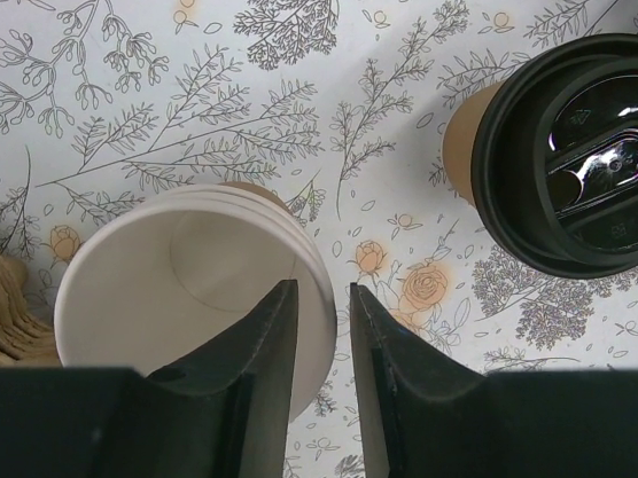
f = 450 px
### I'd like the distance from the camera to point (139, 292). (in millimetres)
194 millimetres.

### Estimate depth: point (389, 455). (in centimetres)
5.6 centimetres.

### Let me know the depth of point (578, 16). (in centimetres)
23.4 centimetres.

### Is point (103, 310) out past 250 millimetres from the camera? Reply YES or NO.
NO.

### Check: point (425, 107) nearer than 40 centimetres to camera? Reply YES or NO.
YES.

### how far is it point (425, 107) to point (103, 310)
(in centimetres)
18.5 centimetres.

